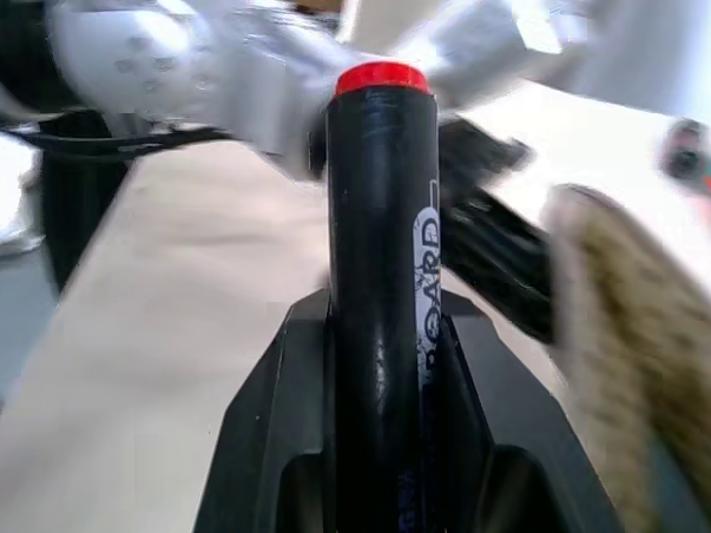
How far away does the marker at <383, 288> sit from the point where this was shot? I need it in cm. Just the number.
7.5
The surface at <383, 175> or the surface at <289, 98>: which one is farther away from the camera?
surface at <289, 98>
does the camera sit more than 11 cm from the surface at <208, 32>
(yes/no)
Yes
From this vantage point, how far off is the surface at <153, 276>? I need it in cm. Just the number.
24.7
distance the surface at <289, 98> and the marker at <383, 288>
I need it in cm. Just the number.
13.2
The surface at <347, 250> is how far from the camera? I need it in cm. Just the number.
7.8
The surface at <56, 51> or the surface at <137, 229>: which one is farther away from the camera?
surface at <137, 229>
